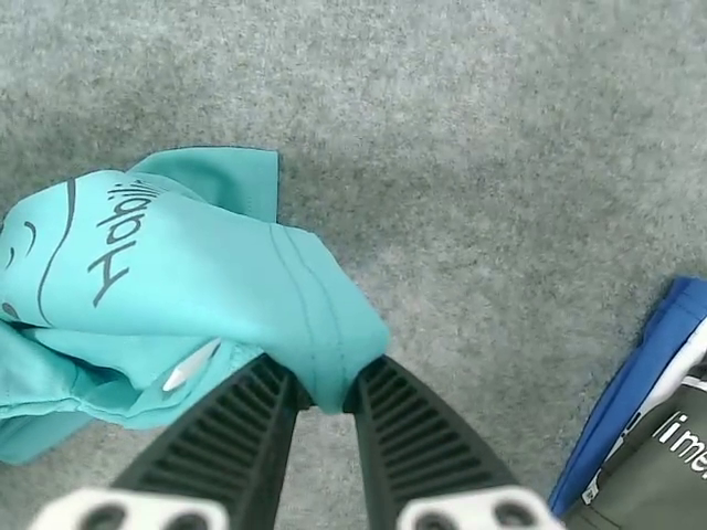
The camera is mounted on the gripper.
The range from the camera to the spot at [582, 205] is 295 mm.
Judging by eye, the spot at [625, 436] is 270 mm from the camera.
In camera coordinates, the spot at [250, 316] has a depth of 121 mm.
The spot at [582, 205] lies at a distance from the spot at [625, 436] of about 131 mm.
From the lens, the spot at [430, 157] is about 291 mm away.
The estimated depth of the spot at [588, 489] from the camera is 274 mm.
The photo places the spot at [424, 255] at a depth of 289 mm.
Seen from the camera, the spot at [652, 103] lies at a depth of 299 mm.
